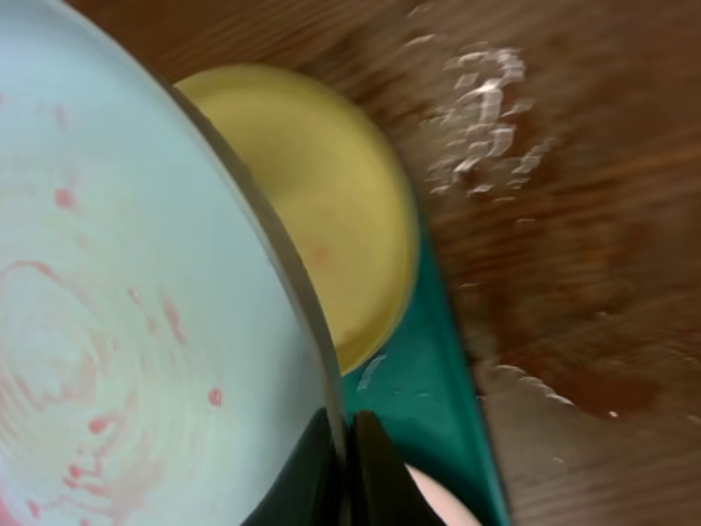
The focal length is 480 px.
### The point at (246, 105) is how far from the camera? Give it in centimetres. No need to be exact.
It's roughly 26 cm from the lens.

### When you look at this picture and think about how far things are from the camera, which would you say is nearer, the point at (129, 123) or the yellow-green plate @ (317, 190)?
It's the point at (129, 123).

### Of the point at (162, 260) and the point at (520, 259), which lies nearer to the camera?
The point at (162, 260).

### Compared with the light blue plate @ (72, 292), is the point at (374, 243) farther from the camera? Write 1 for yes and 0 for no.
1

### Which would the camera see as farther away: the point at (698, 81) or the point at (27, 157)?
The point at (698, 81) lies farther out.

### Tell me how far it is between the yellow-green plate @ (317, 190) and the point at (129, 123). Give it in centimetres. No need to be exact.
About 17 cm.

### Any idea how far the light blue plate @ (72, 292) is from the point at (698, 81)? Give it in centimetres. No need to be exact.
I'd say 28 cm.

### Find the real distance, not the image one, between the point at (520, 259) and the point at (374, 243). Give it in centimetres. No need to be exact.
8 cm

